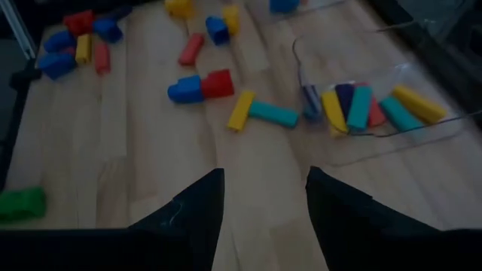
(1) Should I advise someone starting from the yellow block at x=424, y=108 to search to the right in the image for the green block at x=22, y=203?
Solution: no
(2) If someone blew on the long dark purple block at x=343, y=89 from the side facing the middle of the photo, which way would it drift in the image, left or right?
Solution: right
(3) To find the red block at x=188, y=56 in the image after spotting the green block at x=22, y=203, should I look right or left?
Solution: right
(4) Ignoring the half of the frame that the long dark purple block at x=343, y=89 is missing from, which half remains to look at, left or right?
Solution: right
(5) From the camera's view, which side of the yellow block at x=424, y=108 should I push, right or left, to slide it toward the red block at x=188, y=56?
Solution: right
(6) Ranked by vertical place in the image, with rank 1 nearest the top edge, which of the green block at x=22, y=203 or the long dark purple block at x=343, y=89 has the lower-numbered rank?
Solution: the long dark purple block
